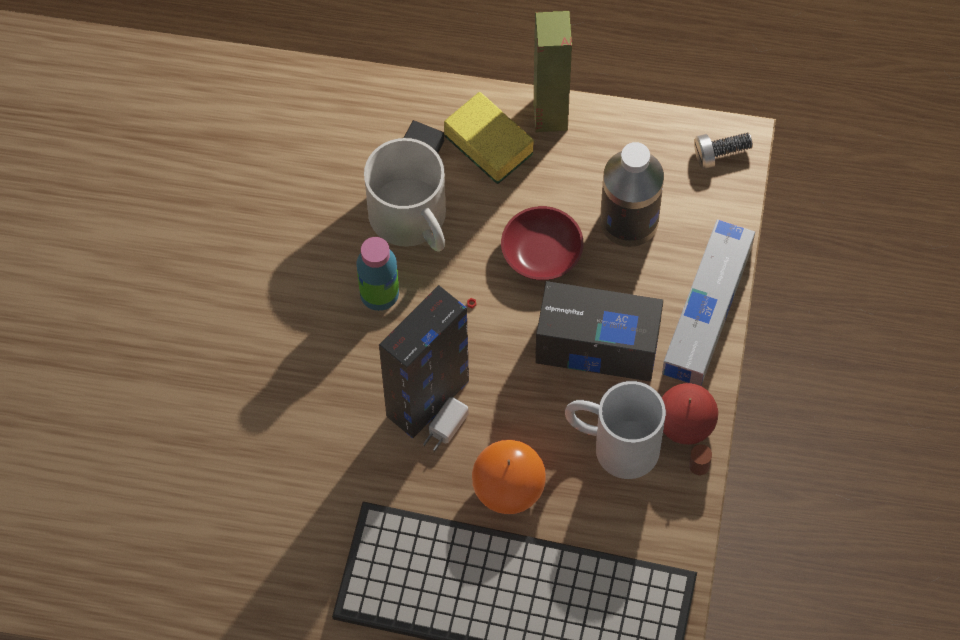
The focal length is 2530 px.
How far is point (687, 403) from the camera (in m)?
2.655
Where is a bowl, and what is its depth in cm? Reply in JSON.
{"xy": [542, 243], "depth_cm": 279.9}
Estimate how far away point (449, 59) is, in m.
3.953
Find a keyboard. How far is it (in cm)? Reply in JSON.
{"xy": [501, 585], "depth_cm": 261.6}
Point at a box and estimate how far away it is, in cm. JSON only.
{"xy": [425, 361], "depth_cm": 257.1}
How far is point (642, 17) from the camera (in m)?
3.983
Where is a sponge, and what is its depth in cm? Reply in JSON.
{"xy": [488, 137], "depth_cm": 282.3}
